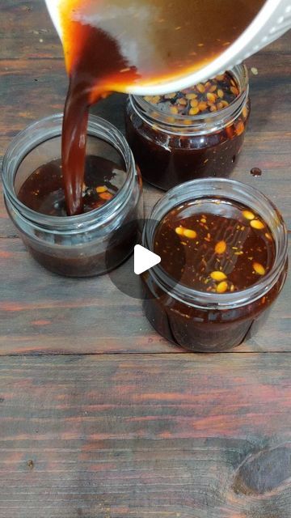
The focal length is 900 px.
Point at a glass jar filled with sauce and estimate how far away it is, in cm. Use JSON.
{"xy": [213, 263], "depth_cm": 54.7}
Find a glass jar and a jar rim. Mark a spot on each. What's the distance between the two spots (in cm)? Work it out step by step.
Glass jar: at (187, 137), depth: about 58.3 cm
Jar rim: at (223, 193), depth: about 58.1 cm
Offset across the image: about 4.3 cm
Depth offset = 58.3 - 58.1 = 0.2 cm
Distance = sqrt(offset across the image^2 + depth offset^2) = sqrt(4.3^2 + 0.2^2) = 4.3 cm
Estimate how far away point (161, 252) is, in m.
0.550
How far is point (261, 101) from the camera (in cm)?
65.8
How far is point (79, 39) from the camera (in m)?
0.518
